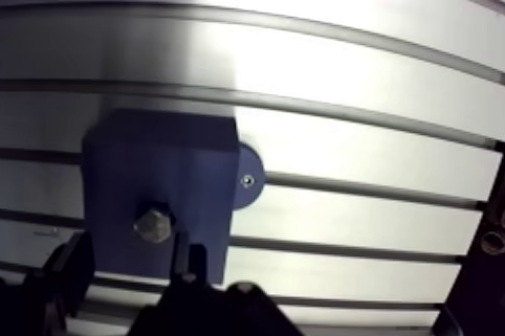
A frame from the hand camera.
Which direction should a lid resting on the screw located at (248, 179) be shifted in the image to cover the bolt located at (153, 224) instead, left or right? Left
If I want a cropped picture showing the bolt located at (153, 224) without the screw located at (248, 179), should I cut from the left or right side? Right
